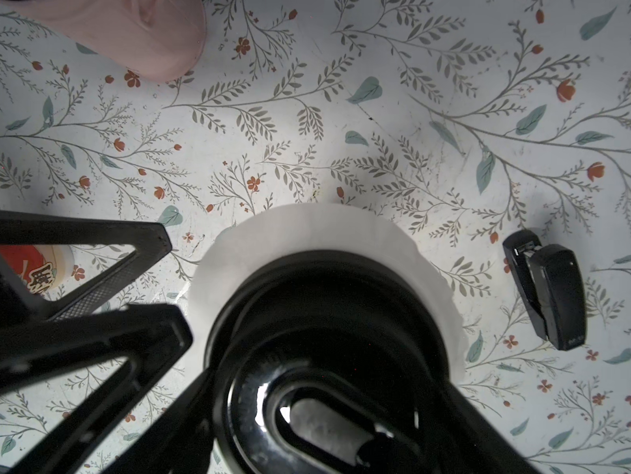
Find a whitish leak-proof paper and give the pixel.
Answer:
[317, 234]

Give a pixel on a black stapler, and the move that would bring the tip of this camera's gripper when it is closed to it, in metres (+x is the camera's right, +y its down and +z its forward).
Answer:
(547, 287), offset (0.192, -0.010, 0.121)

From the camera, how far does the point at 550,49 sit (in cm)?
22.5

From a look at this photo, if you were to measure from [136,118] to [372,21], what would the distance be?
23.8 cm

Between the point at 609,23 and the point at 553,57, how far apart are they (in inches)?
1.97

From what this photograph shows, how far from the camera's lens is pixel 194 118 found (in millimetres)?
259

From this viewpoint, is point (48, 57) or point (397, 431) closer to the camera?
point (397, 431)

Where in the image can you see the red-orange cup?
[39, 267]

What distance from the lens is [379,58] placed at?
0.777 feet

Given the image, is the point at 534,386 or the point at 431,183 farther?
the point at 534,386

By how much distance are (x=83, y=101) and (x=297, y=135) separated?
8.28 inches

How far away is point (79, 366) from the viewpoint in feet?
0.228

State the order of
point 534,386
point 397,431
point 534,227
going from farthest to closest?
point 534,386 > point 534,227 > point 397,431

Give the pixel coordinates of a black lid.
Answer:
[327,324]

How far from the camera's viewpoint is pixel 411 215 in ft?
0.854

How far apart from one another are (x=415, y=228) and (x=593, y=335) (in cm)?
21.6

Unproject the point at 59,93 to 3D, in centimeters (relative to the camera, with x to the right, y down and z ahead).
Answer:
(-24.8, -13.1, 26.4)

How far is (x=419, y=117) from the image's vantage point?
243 millimetres

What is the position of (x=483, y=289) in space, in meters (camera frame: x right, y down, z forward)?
(0.173, 0.050, 0.268)

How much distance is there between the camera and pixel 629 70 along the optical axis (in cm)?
22.3

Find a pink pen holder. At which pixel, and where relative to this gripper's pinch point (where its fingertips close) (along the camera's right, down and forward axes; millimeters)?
(153, 36), offset (-120, -183, 96)

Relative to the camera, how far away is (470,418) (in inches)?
2.58
